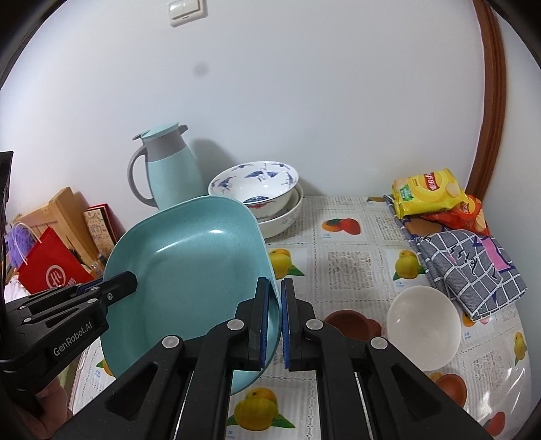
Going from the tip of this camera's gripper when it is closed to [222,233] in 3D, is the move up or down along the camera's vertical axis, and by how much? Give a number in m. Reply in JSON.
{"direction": "up", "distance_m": 0.035}

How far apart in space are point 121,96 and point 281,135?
459mm

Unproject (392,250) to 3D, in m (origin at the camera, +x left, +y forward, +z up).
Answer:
(-0.226, 0.356, -0.038)

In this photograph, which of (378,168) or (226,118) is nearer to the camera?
(226,118)

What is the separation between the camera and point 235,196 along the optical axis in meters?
0.46

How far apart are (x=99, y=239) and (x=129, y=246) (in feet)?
2.42

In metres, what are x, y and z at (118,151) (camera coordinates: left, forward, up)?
(0.471, 0.464, 0.239)

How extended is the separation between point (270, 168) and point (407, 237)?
341mm

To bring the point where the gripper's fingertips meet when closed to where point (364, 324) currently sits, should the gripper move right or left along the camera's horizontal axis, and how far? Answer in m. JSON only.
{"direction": "right", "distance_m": 0.119}

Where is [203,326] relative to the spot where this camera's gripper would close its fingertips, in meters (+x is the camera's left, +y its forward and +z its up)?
(0.052, 0.003, -0.032)

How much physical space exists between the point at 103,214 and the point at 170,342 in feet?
2.59

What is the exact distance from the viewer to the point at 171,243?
0.17m

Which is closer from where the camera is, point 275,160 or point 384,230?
point 384,230

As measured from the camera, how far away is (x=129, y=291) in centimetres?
13.8

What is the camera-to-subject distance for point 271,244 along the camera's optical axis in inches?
15.81

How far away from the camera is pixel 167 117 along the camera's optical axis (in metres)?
0.41

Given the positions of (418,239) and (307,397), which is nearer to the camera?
(307,397)

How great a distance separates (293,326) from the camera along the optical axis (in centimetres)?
7.7

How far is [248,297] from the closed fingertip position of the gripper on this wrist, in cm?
2.2

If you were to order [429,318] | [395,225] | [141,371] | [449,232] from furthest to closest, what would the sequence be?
[395,225]
[449,232]
[429,318]
[141,371]

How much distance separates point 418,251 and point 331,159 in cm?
28.9

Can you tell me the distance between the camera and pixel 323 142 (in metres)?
0.45

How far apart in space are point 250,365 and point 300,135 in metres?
0.47

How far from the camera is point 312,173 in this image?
0.50 metres

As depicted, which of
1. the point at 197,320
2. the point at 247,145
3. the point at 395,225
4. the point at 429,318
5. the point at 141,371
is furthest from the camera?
the point at 247,145

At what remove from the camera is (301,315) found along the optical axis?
3.36 inches

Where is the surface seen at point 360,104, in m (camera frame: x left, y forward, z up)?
(-0.192, 0.378, 0.283)
